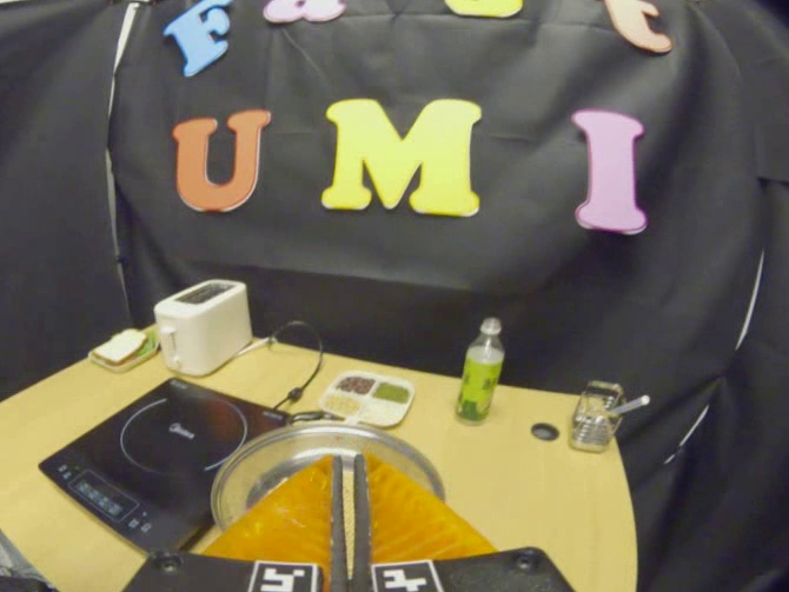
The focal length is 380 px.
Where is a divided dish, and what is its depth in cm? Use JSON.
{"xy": [366, 398], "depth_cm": 68.6}
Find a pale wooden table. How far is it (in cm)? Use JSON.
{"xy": [528, 491], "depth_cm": 45.3}
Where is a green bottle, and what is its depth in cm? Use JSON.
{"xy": [481, 371], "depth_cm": 57.6}
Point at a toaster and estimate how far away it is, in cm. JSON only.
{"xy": [201, 326], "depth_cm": 71.0}
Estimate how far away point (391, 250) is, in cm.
83.2
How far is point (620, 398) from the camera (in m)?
0.526
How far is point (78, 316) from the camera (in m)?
0.928
